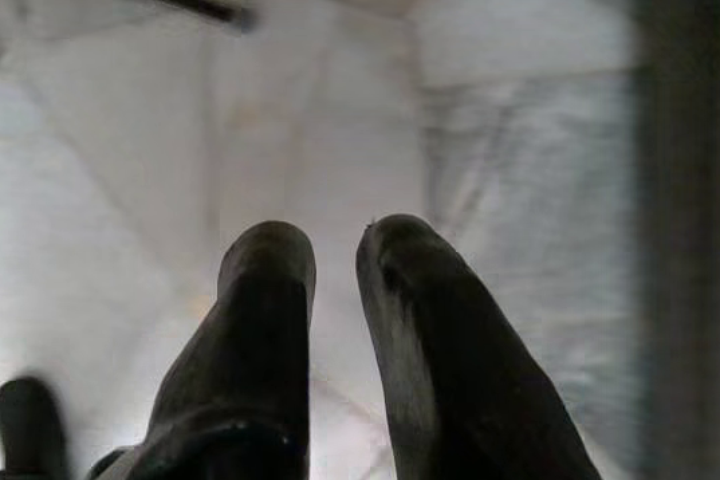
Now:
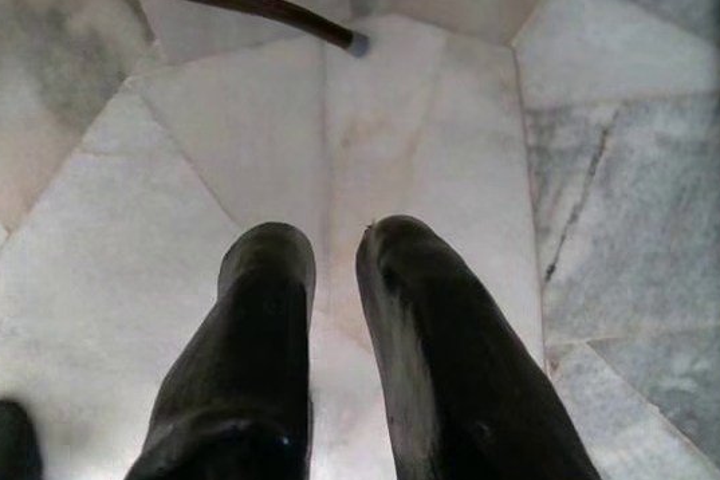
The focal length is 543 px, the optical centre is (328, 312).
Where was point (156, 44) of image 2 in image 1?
[30, 20]
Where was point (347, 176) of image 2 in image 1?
[233, 161]
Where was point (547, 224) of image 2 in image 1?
[442, 212]
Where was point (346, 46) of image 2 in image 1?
[229, 21]
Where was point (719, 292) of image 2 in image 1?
[621, 283]
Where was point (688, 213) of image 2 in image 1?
[592, 200]
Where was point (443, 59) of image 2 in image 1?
[334, 35]
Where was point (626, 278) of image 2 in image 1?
[525, 267]
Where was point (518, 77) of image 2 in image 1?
[414, 53]
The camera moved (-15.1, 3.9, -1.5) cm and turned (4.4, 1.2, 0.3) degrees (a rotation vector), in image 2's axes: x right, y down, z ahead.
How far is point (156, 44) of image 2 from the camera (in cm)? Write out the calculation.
Match in image 1: (30, 20)
Lens distortion: small
Corrected for the turn = (30, 20) rotated by (-4.4, -1.2, -0.3) degrees = (25, 70)
Shift in x = 25 - 156 = -131 px
Pixels from centre = 25 - 328 = -303 px
Depth = (focal length * move right - pixels from centre * move ahead) / shift = (543 * (-15.1) - (-303) * (-1.5)) / (-131) = (-8199.3 - 454.5) / (-131) = -8653.8 / (-131) = 66.1 cm
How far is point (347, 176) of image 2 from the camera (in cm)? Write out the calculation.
Match in image 1: (233, 161)
Lens distortion: small
Corrected for the turn = (233, 161) rotated by (-4.4, -1.2, -0.3) degrees = (222, 205)
Shift in x = 222 - 347 = -125 px
Pixels from centre = 222 - 328 = -106 px
Depth = (focal length * move right - pixels from centre * move ahead) / shift = (543 * (-15.1) - (-106) * (-1.5)) / (-125) = (-8199.3 - 159) / (-125) = -8358.3 / (-125) = 66.9 cm
